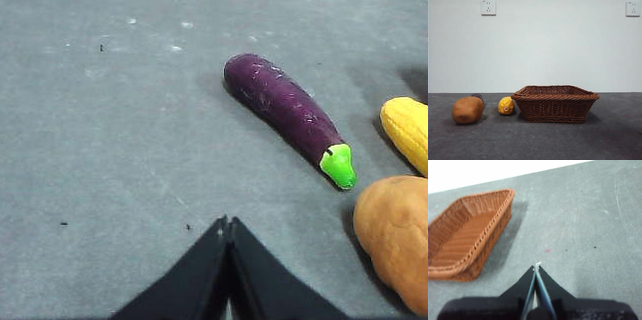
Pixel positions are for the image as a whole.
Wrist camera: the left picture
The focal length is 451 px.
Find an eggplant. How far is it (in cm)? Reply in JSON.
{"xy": [287, 114], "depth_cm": 35.4}
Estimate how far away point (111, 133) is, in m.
0.350
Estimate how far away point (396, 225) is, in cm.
24.0
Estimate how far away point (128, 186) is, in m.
0.303
